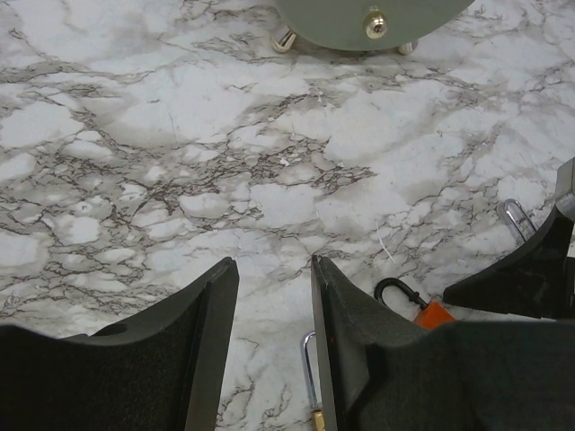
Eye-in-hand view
**distance from camera to the table @ (135, 135)?
(1) 7.3 cm
(2) 59.5 cm
(3) 29.5 cm
(4) 14.6 cm**
3

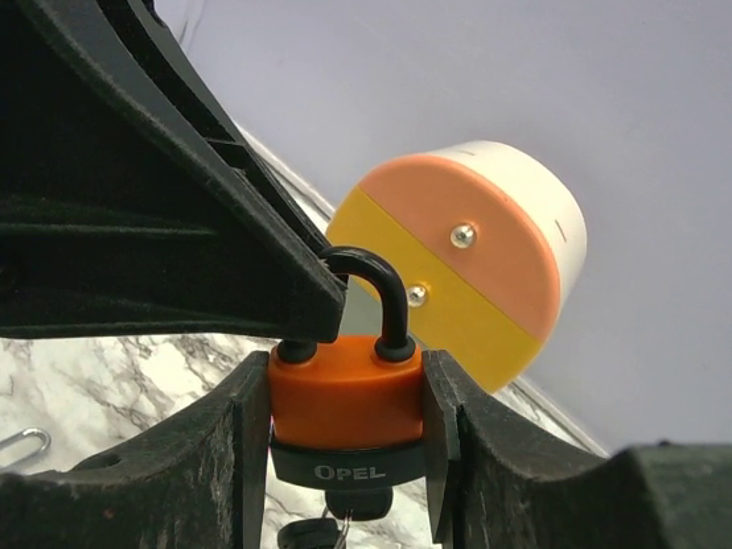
**distance from camera to the thin silver shackle @ (12, 441)?
(1) 24.5 cm
(2) 35.8 cm
(3) 11.4 cm
(4) 16.7 cm**
2

